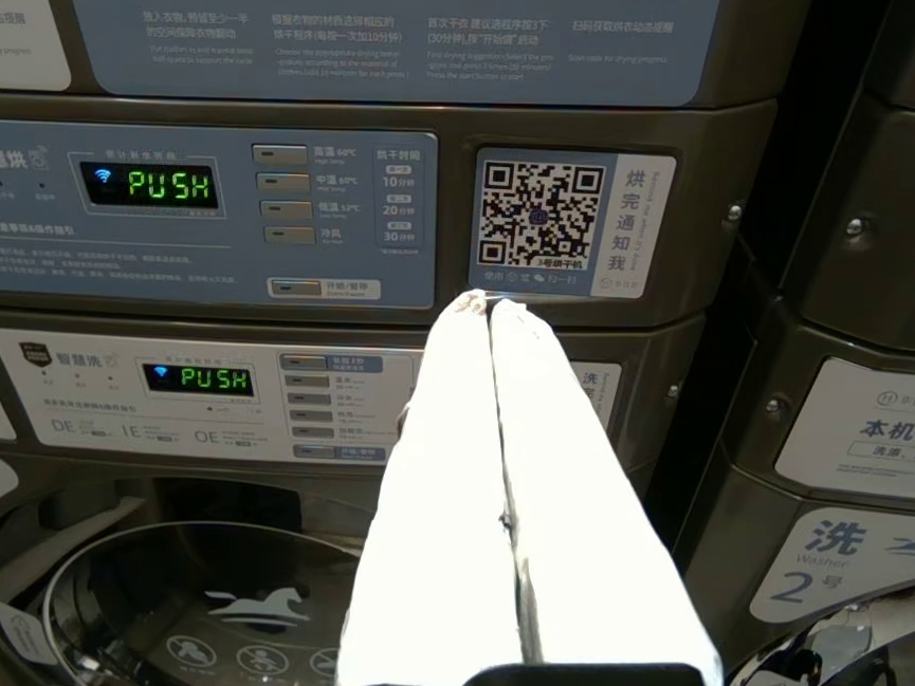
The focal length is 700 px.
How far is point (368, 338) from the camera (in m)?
0.417
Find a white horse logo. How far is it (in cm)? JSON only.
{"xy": [248, 611], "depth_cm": 65.9}
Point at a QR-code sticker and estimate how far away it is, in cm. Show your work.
Position in the image: (538, 197)
Edge pixels: (481, 211), (598, 219)
Apparent span = √((598 - 481)² + (219 - 211)²) = 117 px
Physical span ≈ 6.2 cm
Depth = focal length · physical span / apparent span = 700 · 6.2 / 117 = 37.1 cm
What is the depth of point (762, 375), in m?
0.465
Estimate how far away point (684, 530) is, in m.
0.592
